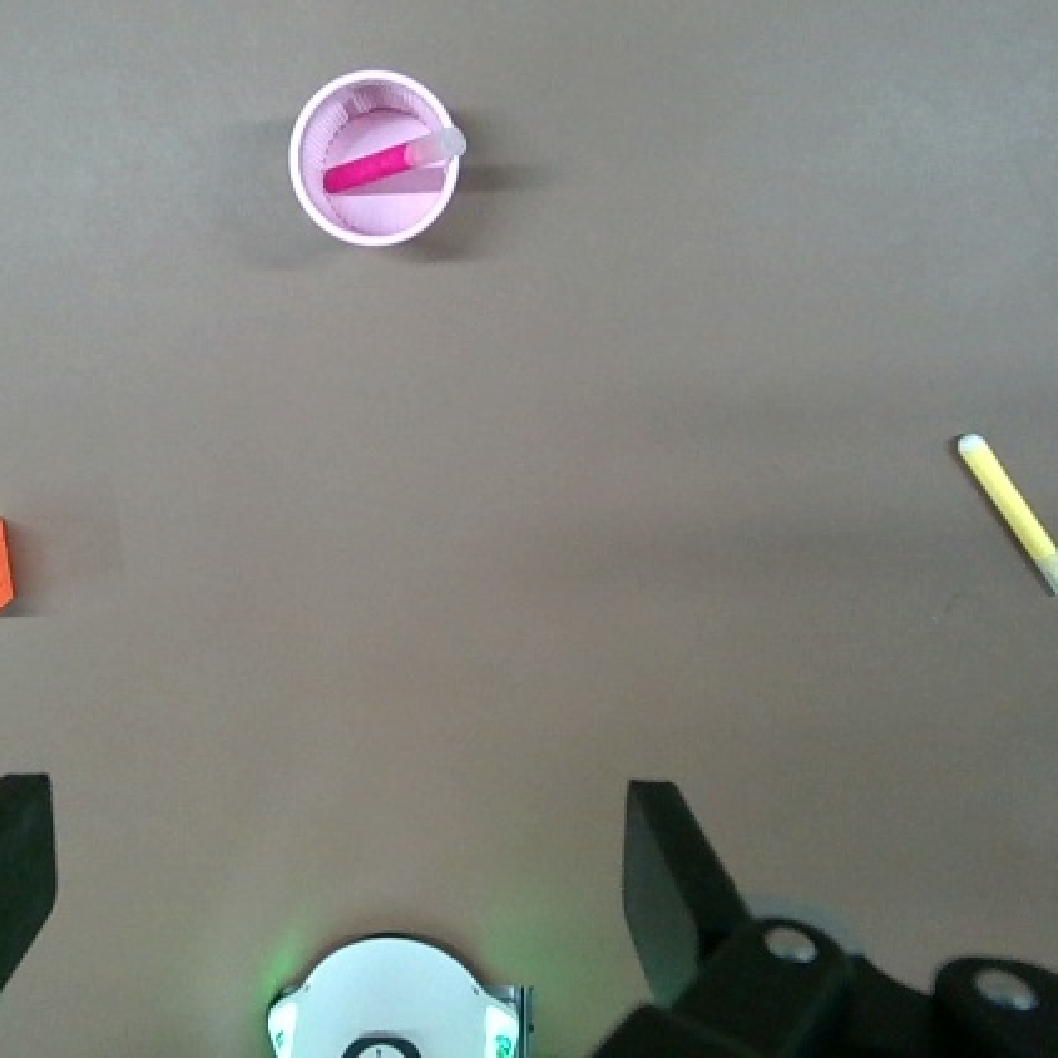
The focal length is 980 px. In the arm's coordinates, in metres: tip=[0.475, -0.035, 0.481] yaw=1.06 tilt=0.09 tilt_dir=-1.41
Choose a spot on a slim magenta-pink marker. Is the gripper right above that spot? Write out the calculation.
Slim magenta-pink marker: pixel (434, 149)
Where the gripper would land: (439, 453)
Error right in the image ≈ 0.005 m
Error up in the image ≈ 0.176 m
Image right, in the arm's axes = (cos(yaw), sin(yaw)) = (cos(1.06), sin(1.06)) = (0.489, 0.872)
Image up, in the arm's axes = (-sin(yaw), cos(yaw)) = (-0.872, 0.489)
Move = error right × image right + error up × image up = 0.005 × (0.489, 0.872) + 0.176 × (-0.872, 0.489) = (-0.151, 0.090) m
New position = tip + move = (0.475, -0.035) + (-0.151, 0.090) = (0.324, 0.055) m
Distance to move = √((-0.151)² + 0.090²) = 0.176 m
Lined up (within 0.02 m)? 0.176 ≥ 0.02, so no
